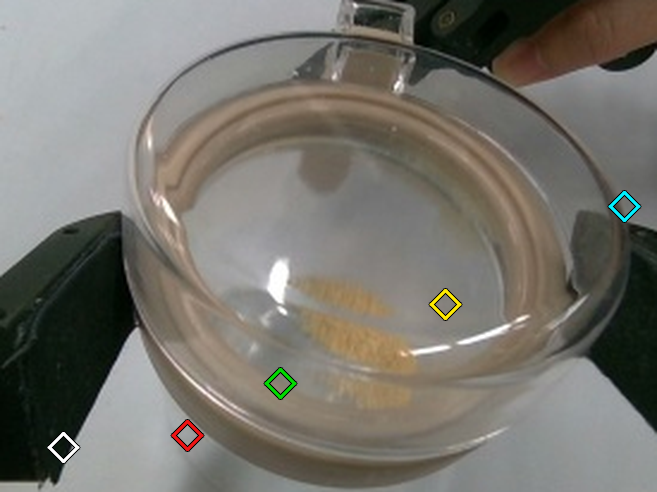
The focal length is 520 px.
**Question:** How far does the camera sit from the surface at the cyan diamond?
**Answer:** 24.2 centimeters.

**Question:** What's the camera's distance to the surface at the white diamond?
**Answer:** 7.4 centimeters.

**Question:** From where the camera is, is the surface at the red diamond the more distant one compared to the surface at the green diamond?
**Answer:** Yes.

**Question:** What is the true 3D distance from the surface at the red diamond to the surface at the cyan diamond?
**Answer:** 21.0 centimeters.

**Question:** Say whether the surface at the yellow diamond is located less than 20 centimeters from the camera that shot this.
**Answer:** Yes.

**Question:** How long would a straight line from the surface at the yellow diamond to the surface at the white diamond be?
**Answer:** 6.6 centimeters.

